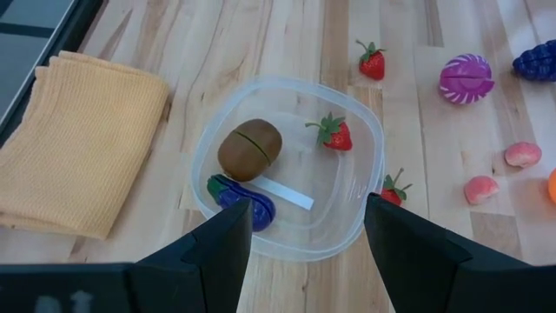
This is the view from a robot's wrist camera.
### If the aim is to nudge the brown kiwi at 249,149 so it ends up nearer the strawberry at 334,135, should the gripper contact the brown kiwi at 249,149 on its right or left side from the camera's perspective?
Left.

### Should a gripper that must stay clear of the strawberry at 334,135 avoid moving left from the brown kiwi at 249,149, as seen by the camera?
No.

